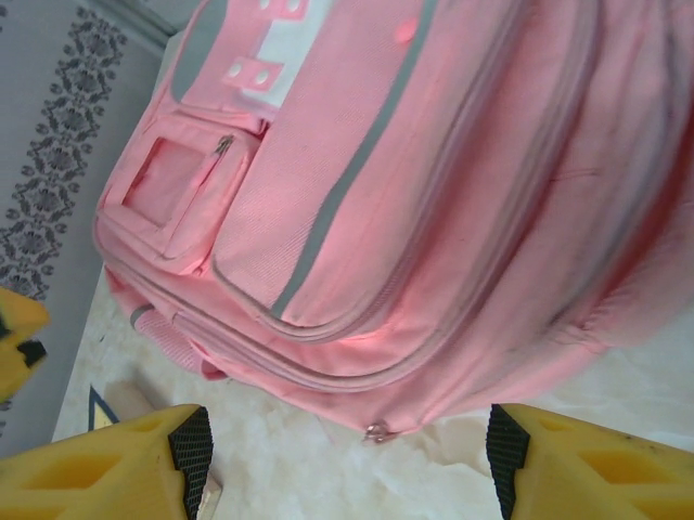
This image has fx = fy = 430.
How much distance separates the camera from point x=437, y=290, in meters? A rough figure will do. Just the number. 0.18
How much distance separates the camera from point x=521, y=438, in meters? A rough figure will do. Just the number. 0.08
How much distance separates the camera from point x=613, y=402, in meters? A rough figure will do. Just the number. 0.19
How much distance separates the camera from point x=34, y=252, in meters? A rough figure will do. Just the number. 0.55
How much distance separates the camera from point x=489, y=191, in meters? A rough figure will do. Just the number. 0.18
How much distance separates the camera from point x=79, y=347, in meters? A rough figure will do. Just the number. 0.55
